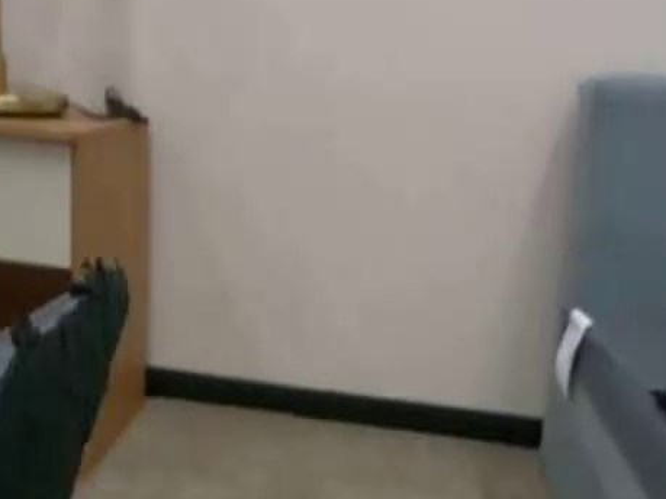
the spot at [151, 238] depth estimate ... 5 ft
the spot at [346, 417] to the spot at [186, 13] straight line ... 2 ft
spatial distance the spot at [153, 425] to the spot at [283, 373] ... 1 ft
